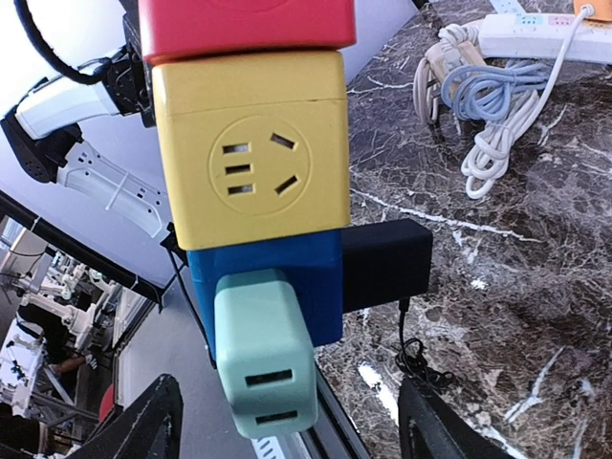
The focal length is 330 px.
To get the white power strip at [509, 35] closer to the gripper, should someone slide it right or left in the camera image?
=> Left
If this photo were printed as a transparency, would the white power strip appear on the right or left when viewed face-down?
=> Left
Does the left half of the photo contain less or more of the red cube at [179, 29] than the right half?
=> More
